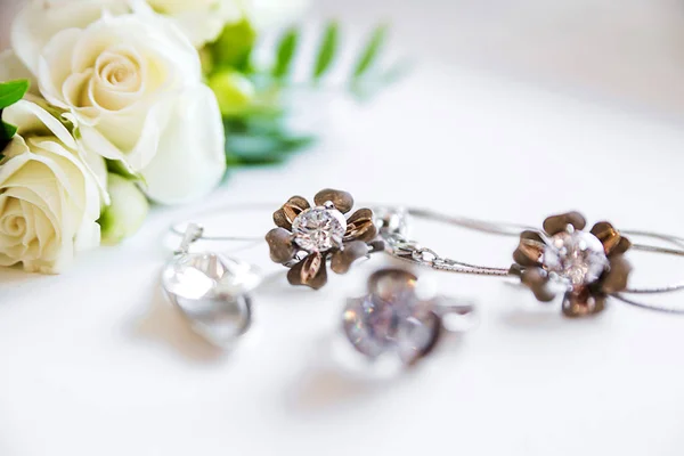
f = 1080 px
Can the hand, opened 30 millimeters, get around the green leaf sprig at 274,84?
no
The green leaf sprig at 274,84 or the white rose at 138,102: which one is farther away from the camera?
the green leaf sprig
